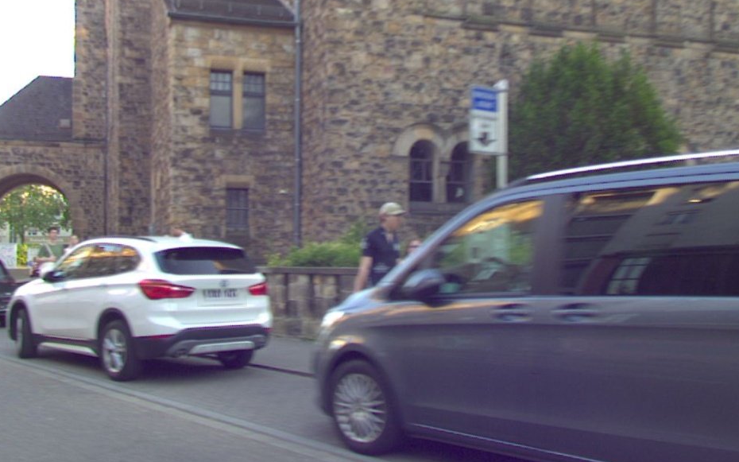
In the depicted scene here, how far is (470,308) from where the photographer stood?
192 inches

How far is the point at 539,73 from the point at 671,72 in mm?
4838

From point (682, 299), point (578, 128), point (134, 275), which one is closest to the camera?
point (682, 299)

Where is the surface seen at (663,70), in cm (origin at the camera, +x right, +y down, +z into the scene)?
(734, -391, 2054)

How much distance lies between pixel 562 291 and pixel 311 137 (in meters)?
14.6

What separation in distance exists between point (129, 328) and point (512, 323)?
519 centimetres

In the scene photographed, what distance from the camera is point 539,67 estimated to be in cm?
1772

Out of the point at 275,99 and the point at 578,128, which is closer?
the point at 578,128

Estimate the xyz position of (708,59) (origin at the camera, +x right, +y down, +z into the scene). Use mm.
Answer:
(8572, -4259, 20951)

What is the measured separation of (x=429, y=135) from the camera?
718 inches

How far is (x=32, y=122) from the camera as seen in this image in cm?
3940

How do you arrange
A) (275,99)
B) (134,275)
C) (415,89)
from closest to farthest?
(134,275) < (415,89) < (275,99)

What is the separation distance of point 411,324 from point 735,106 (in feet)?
61.5

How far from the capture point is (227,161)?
19.0 m

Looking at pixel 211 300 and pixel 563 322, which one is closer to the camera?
pixel 563 322

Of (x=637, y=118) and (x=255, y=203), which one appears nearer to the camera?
(x=637, y=118)

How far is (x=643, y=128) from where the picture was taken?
55.9 ft

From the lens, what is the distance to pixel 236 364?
9615mm

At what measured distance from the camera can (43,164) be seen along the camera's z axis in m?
38.5

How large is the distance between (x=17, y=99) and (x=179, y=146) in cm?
2629

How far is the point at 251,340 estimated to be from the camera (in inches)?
349

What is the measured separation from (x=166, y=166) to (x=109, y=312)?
1111 cm

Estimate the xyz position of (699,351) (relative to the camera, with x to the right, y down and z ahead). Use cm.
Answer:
(153, 55, 383)
